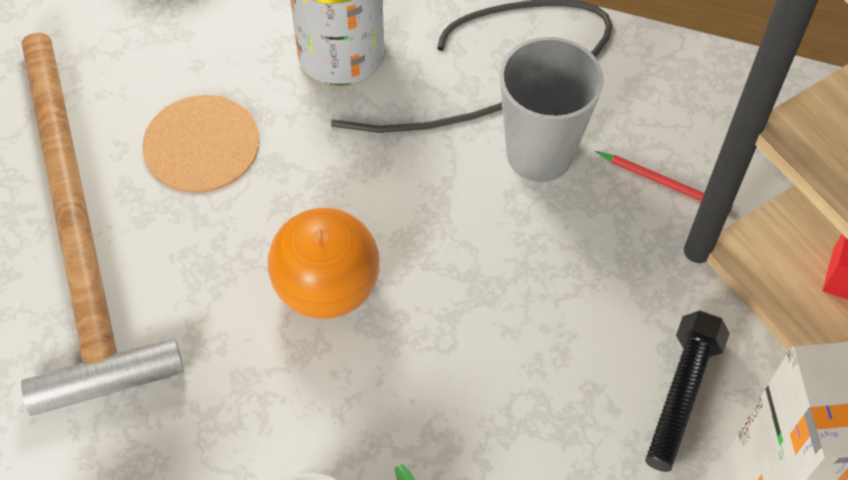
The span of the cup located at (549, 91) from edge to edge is 6.8 cm.
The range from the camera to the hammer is 90.0 cm.
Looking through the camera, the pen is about 96.5 cm away.
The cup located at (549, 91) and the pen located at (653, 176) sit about 10.7 cm from each other.
